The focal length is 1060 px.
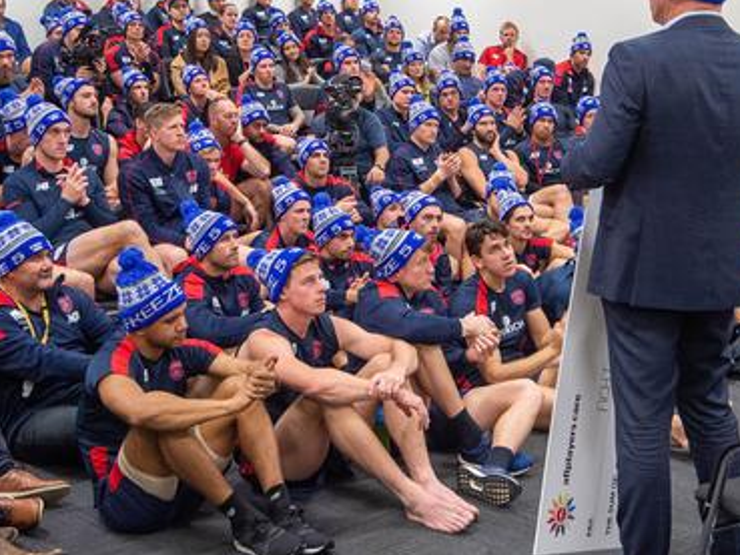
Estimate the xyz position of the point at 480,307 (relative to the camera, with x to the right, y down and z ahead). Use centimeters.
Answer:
(51, 14, 489)

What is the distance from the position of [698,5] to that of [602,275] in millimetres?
752

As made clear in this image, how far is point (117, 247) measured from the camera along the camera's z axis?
6.09 m

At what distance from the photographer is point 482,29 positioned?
46.6 ft

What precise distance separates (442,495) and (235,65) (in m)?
7.78

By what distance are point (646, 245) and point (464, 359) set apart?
6.95 feet

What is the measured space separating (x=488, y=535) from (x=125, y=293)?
1575mm

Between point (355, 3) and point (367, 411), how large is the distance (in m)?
10.6

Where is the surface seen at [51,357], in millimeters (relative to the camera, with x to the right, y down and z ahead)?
(-1335, 337, 4582)

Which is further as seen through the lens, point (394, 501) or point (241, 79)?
point (241, 79)

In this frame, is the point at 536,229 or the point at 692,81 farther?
the point at 536,229

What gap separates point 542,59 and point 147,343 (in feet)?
33.3

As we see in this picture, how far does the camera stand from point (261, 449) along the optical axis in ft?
12.7

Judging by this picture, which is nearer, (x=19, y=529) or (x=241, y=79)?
(x=19, y=529)

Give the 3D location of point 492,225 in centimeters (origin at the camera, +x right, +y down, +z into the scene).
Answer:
(57, -24, 492)

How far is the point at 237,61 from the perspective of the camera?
11.0 meters

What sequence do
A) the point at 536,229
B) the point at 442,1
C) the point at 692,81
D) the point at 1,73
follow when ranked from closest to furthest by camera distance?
the point at 692,81 < the point at 536,229 < the point at 1,73 < the point at 442,1

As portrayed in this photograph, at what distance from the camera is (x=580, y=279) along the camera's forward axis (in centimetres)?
304

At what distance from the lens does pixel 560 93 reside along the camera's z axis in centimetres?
1205

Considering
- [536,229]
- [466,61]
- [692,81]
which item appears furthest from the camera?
[466,61]

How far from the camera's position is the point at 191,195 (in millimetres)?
6791

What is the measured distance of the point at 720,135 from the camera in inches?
104

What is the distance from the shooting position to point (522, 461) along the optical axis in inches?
176
